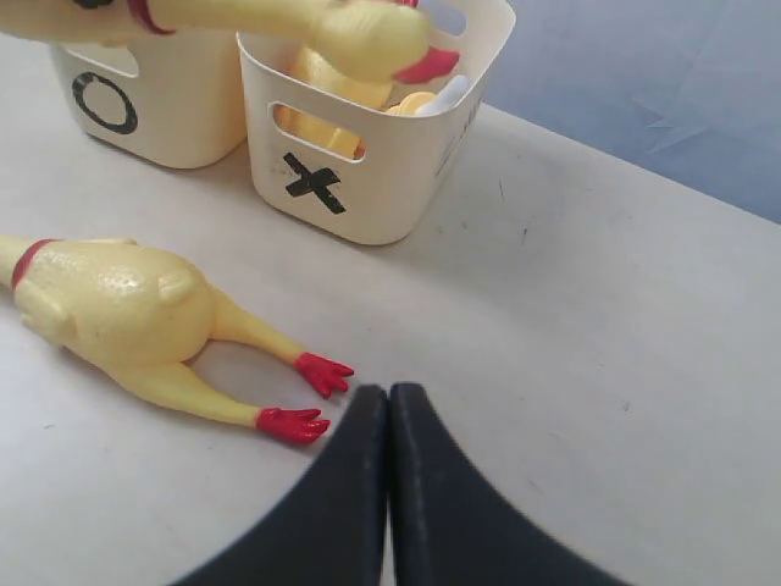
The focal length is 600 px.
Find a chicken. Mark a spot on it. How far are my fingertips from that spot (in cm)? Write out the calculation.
Where the fingertips would meet: pixel (385, 427), depth ~ 12.0 cm
Chicken: pixel (128, 305), depth ~ 36.6 cm
Ahead = object depth - fingertip depth = 36.6 - 12.0 = 24.6 cm
Right of the fingertips ~ -15.7 cm
Down from the fingertips ~ -0.9 cm
Distance = sqrt(ahead**2 + right**2 + down**2) = sqrt(24.6**2 + (-15.7)**2 + (-0.9)**2) = 29.2 cm
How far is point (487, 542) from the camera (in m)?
0.066
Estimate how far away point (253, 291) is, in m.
0.471
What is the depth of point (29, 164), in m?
0.524
